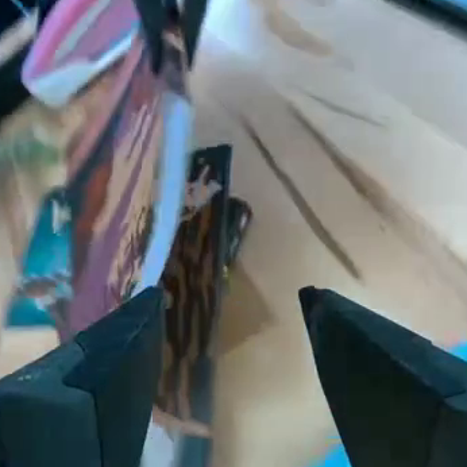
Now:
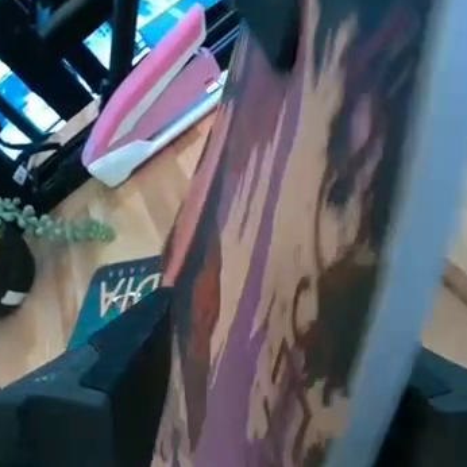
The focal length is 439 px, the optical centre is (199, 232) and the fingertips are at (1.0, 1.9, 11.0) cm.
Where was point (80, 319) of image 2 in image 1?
[32, 238]
